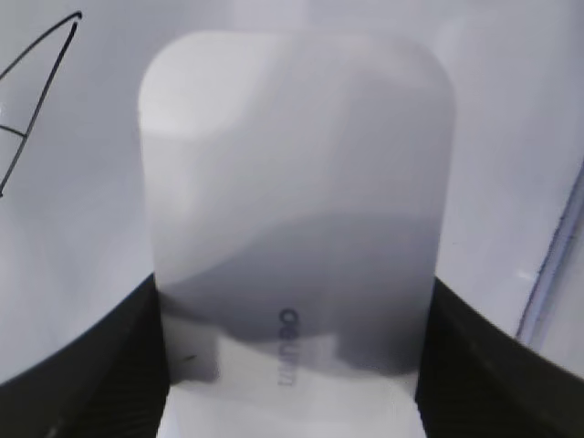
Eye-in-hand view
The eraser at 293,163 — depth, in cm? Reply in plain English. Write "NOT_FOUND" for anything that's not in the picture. About 8.7 cm.
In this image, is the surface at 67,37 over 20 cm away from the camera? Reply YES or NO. YES.
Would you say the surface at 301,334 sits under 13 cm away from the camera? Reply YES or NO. YES.
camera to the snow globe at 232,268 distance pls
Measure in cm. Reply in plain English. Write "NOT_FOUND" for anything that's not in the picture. NOT_FOUND
